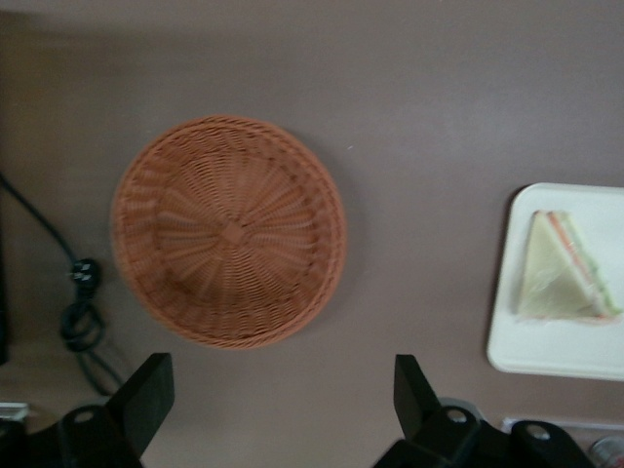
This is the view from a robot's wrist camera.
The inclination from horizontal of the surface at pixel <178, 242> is 2°.
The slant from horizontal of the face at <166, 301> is 56°.
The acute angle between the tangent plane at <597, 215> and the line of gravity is 89°.
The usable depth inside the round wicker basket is 46 millimetres.
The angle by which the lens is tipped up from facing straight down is 10°.
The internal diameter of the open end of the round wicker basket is 274 millimetres.
